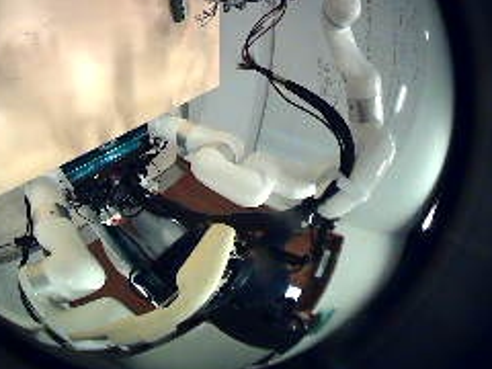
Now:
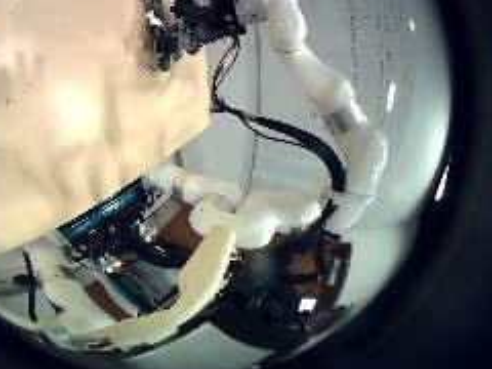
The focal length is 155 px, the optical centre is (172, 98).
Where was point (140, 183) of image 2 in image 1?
[146, 131]
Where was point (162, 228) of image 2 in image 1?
[164, 189]
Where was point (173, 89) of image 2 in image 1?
[185, 42]
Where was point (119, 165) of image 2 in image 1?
[128, 106]
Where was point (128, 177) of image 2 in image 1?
[135, 121]
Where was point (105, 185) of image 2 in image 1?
[112, 125]
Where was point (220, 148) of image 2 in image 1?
[228, 118]
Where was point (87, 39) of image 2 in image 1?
out of view
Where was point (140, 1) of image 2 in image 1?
out of view
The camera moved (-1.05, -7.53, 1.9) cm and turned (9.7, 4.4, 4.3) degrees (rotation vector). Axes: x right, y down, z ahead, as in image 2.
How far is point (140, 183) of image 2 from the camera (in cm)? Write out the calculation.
Same point in image 1: (146, 131)
Lens distortion: too large to triangulate
Depth ≈ 50.9 cm
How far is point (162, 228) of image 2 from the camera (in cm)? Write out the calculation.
Same point in image 1: (164, 189)
Lens distortion: too large to triangulate
Depth ≈ 135.5 cm
